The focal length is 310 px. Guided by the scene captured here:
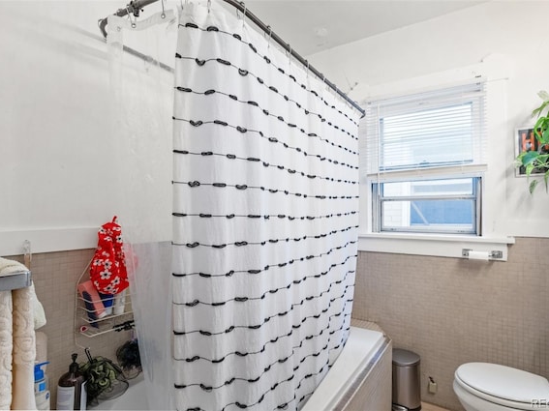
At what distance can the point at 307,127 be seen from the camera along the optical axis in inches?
55.6

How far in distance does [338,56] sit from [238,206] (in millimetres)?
1950

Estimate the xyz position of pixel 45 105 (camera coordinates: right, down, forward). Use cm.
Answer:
(-90, -39, 124)

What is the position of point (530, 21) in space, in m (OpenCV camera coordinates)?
(1.50, -1.08, 1.77)

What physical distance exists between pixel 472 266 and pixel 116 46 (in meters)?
2.18

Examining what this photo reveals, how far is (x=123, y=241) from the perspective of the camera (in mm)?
1045

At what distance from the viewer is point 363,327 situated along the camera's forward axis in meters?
2.15

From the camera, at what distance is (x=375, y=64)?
2.26m

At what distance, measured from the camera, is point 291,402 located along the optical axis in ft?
4.04

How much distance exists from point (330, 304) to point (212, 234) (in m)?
0.96

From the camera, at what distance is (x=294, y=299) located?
51.4 inches

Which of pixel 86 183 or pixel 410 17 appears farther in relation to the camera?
pixel 410 17

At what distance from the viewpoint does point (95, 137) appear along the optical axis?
140 centimetres

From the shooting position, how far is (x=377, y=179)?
2.27 m

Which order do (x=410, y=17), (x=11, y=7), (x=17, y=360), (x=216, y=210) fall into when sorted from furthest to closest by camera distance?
(x=410, y=17)
(x=11, y=7)
(x=216, y=210)
(x=17, y=360)

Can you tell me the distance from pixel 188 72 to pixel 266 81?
0.32m

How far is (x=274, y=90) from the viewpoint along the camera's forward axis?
1.16 m

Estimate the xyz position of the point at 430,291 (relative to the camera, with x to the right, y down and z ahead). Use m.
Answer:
(1.04, 0.57, 2.03)

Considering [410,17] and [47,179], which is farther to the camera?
[410,17]

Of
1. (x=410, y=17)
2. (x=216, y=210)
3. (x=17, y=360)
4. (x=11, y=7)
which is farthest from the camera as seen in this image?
(x=410, y=17)

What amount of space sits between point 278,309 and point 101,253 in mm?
789

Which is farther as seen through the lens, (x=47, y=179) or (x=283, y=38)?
(x=283, y=38)

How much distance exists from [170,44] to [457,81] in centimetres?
181
